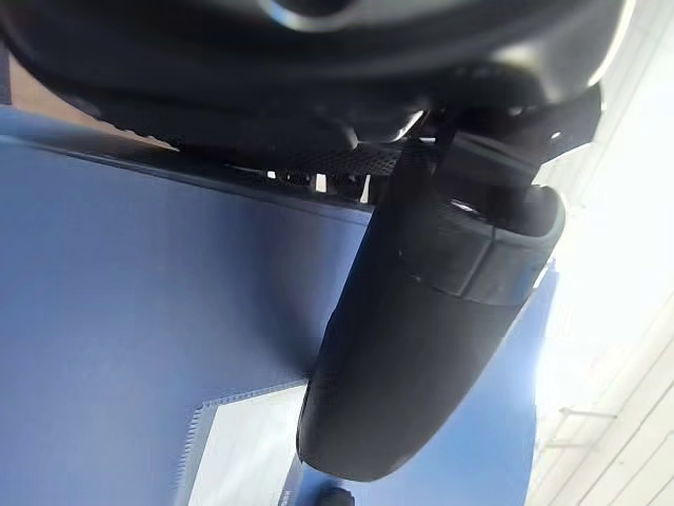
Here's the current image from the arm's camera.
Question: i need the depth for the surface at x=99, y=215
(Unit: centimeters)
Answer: about 7 cm

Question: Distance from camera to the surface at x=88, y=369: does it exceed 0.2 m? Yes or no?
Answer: no

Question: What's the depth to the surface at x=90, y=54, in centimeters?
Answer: about 4 cm

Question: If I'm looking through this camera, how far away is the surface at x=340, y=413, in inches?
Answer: about 3 in

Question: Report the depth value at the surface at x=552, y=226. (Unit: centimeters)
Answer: about 5 cm

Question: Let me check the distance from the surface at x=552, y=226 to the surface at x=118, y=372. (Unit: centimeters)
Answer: about 10 cm

